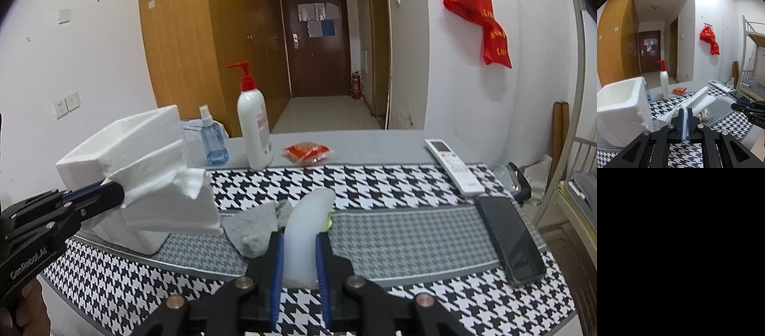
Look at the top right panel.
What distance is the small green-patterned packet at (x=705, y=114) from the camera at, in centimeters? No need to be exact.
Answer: roughly 26 cm
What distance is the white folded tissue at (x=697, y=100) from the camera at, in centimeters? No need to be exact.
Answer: roughly 13 cm
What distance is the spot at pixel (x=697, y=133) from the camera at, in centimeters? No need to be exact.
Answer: roughly 7 cm
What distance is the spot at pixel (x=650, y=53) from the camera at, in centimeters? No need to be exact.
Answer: roughly 329 cm
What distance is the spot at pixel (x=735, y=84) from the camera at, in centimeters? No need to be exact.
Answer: roughly 194 cm
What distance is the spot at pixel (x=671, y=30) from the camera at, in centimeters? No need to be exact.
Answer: roughly 227 cm
